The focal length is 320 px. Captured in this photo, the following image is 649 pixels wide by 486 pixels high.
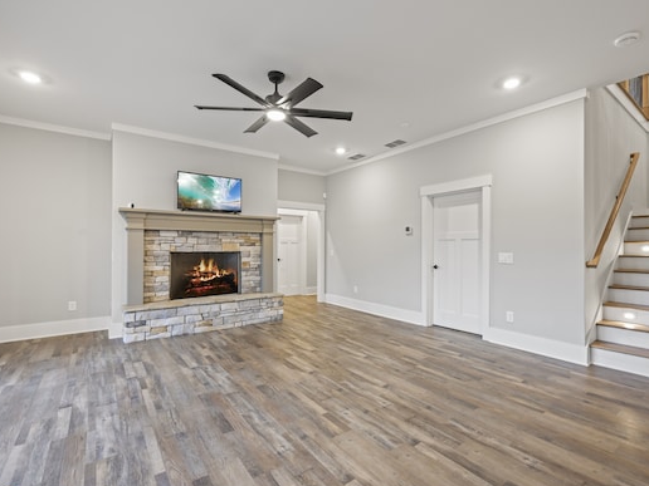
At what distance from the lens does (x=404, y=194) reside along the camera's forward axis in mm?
5431

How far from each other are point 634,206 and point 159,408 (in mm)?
6836

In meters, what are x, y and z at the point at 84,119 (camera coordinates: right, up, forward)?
(-3.18, 1.64, 4.56)

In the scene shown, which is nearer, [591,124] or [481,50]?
[481,50]

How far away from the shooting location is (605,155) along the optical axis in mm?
3780

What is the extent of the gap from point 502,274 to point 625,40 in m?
2.56

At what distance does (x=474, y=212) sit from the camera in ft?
15.0

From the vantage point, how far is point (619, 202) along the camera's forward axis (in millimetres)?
3744

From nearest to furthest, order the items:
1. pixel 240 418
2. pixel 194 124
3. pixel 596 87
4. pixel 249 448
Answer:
pixel 249 448
pixel 240 418
pixel 596 87
pixel 194 124

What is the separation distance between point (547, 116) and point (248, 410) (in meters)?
4.35

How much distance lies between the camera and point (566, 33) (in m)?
2.44

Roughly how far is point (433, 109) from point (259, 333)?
3.81 meters

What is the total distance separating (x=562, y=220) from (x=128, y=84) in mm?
4916

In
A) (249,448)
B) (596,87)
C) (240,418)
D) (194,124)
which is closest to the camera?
(249,448)

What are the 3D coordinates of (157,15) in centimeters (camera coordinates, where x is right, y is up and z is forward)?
(-120, 166, 246)

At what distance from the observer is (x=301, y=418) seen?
2375 millimetres

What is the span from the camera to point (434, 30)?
2486mm

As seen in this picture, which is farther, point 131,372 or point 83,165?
point 83,165

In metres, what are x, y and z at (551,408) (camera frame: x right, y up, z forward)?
(1.79, -1.30, 2.42)

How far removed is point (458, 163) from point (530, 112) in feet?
3.52

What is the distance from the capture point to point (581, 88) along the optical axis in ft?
10.8

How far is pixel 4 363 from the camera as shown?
145 inches

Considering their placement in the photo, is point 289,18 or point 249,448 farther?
point 289,18
